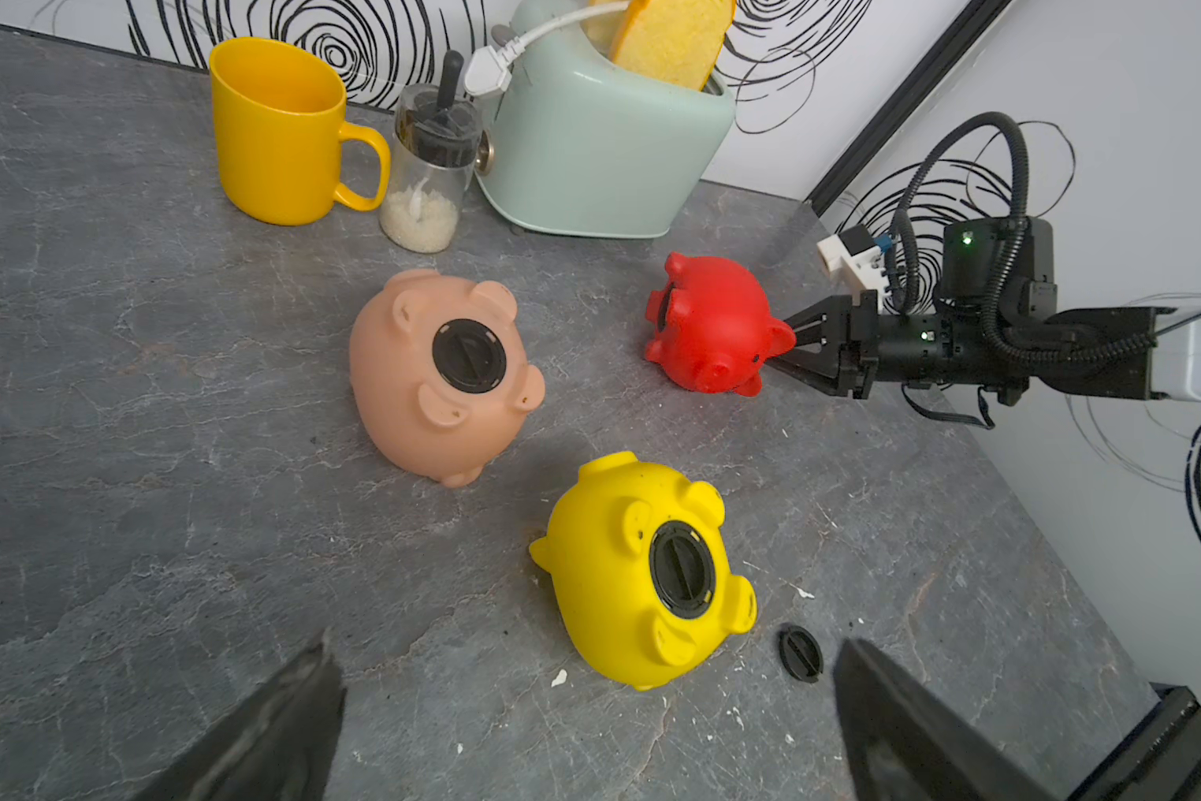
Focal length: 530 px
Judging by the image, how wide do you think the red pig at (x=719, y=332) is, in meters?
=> 0.104 meters
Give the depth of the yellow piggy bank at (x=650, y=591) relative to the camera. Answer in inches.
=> 10.4 inches
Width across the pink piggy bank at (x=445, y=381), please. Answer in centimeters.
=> 10.8 centimeters
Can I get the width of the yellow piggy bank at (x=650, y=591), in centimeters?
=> 9.8 centimeters
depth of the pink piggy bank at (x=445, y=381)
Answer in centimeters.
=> 28.5 centimeters
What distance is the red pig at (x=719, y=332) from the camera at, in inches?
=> 17.4 inches
